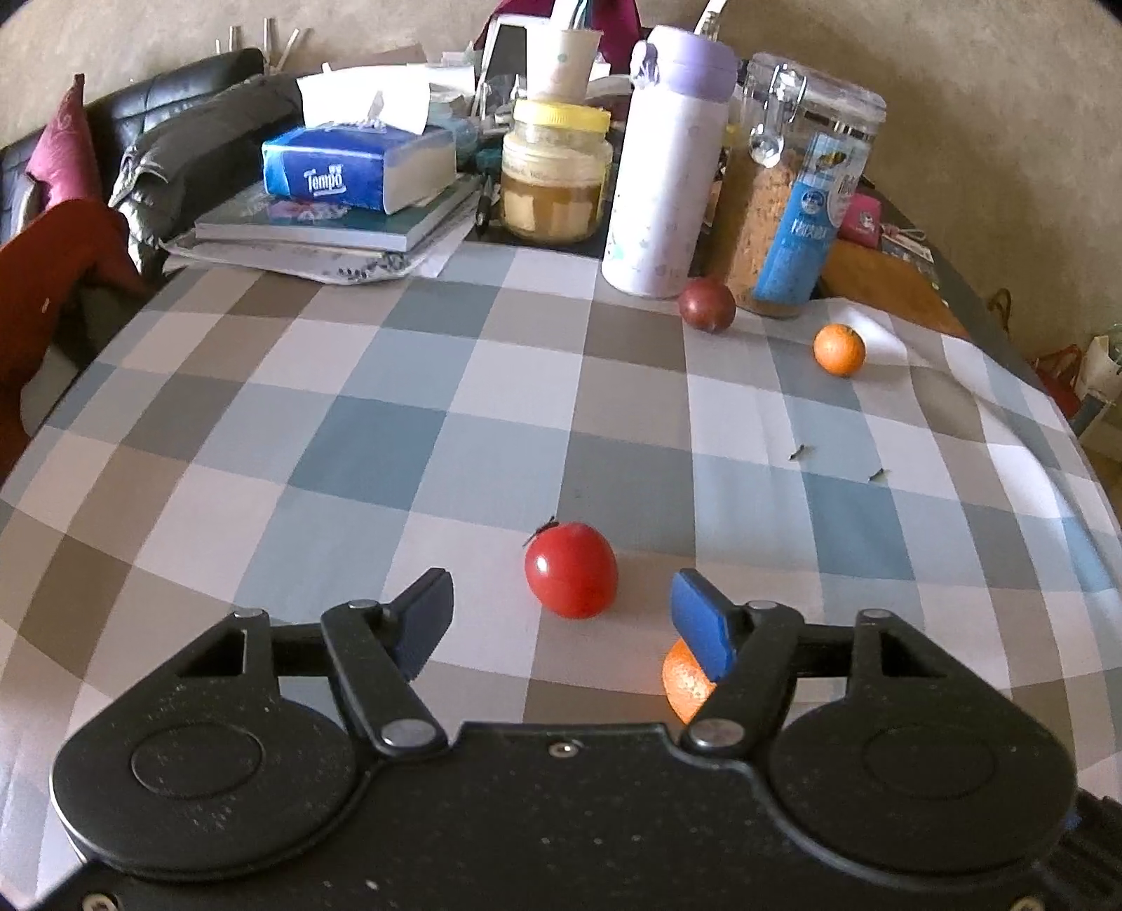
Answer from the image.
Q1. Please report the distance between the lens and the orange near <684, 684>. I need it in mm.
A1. I'd estimate 167 millimetres.

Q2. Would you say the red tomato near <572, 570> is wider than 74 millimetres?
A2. no

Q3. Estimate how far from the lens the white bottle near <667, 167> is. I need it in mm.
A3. Its depth is about 296 millimetres.

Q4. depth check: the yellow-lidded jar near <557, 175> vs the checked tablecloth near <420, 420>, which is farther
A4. The yellow-lidded jar is further away.

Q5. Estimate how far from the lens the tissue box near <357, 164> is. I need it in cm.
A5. The camera is 35.2 centimetres from the tissue box near <357, 164>.

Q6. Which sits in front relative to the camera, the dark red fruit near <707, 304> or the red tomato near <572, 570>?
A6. The red tomato, it seems.

